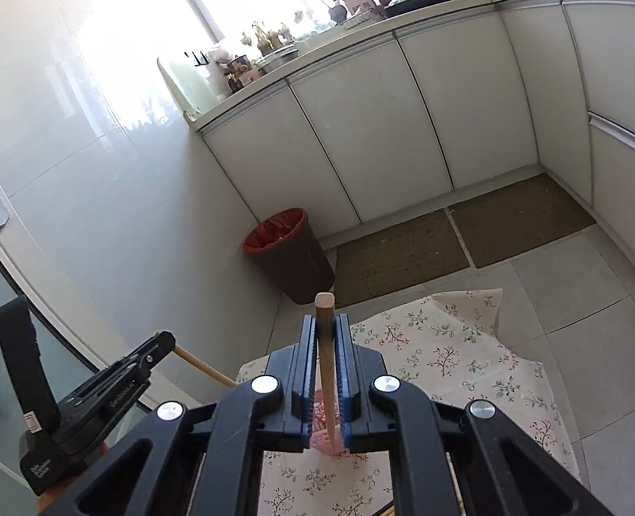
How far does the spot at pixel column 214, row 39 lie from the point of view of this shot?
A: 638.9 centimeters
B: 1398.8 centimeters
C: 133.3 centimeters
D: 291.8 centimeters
C: 133.3 centimeters
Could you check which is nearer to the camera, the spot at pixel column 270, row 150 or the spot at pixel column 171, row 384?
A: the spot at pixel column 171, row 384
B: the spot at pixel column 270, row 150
A: the spot at pixel column 171, row 384
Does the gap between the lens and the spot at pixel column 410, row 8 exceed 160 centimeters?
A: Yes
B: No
B: No
